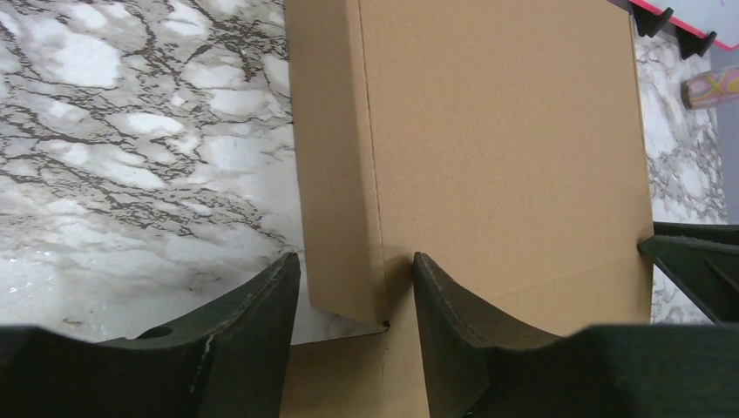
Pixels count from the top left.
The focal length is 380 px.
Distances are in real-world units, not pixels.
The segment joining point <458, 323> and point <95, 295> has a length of 13.9 cm.
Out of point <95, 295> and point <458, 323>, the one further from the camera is point <95, 295>.
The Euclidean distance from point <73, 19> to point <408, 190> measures 14.6 cm.
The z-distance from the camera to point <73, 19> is 14.5 cm.
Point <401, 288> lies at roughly 14.7 cm from the camera.
